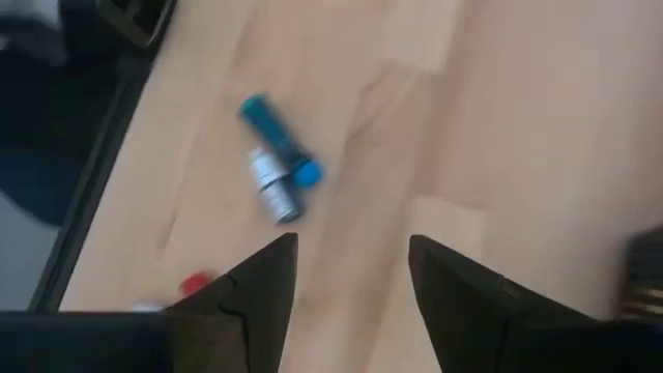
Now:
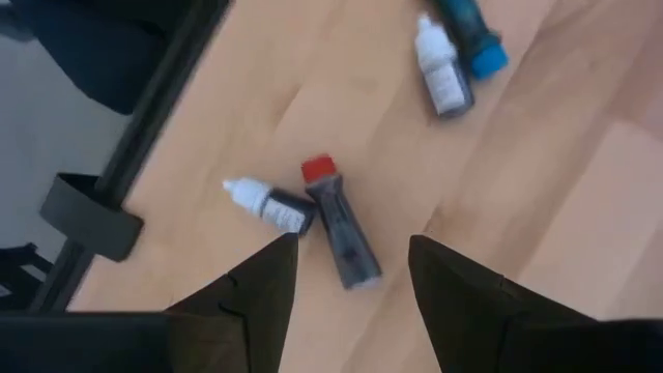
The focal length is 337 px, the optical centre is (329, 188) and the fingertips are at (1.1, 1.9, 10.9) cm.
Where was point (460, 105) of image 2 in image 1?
[289, 212]
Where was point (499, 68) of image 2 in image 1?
[315, 180]
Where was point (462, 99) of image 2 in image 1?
[290, 208]
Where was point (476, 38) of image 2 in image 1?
[291, 161]
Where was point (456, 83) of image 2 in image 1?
[284, 196]
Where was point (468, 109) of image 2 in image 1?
[302, 212]
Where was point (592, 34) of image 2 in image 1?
[385, 135]
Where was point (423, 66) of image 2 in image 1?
[260, 186]
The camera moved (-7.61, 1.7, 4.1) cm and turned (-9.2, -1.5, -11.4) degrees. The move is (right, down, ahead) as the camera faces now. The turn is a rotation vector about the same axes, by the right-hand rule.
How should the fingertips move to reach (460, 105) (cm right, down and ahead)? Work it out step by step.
Match in image 1: (289, 212)
Lens distortion: small
Corrected for the turn = (289, 212) rotated by (9.2, 1.5, 11.4) degrees = (299, 151)
Parallax in x = 299 - 460 = -161 px
Pixels from centre = 299 - 329 = -30 px
Depth = (focal length * move right - pixels from centre * move ahead) / parallax = (337 * (-7.61) - (-30) * 4.1) / (-161) = (-2564.57 - (-123)) / (-161) = -2441.57 / (-161) = 15.2 cm
Right of the camera = (x - centre x) * depth / focal length = (460 - 329) * 15.2 / 337 = 5.9 cm
Down from the camera = (y - centre y) * depth / focal length = (105 - 188) * 15.2 / 337 = -3.7 cm
From the fingertips = (right, down, depth) - fingertips = (5.9, -3.7, 15.2) - (1.1, 1.9, 10.9) = (4.8, -5.6, 4.3) cm
Would closing now pinch that exact spot? no
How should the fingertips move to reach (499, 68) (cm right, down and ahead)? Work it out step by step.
Match in image 1: (315, 180)
Lens distortion: small
Corrected for the turn = (315, 180) rotated by (9.2, 1.5, 11.4) degrees = (331, 124)
Parallax in x = 331 - 499 = -168 px
Pixels from centre = 331 - 329 = 2 px
Depth = (focal length * move right - pixels from centre * move ahead) / parallax = (337 * (-7.61) - 2 * 4.1) / (-168) = (-2564.57 - 8.2) / (-168) = -2572.77 / (-168) = 15.3 cm
Right of the camera = (x - centre x) * depth / focal length = (499 - 329) * 15.3 / 337 = 7.7 cm
Down from the camera = (y - centre y) * depth / focal length = (68 - 188) * 15.3 / 337 = -5.4 cm
From the fingertips = (right, down, depth) - fingertips = (7.7, -5.4, 15.3) - (1.1, 1.9, 10.9) = (6.6, -7.3, 4.4) cm
Would closing now pinch that exact spot? no
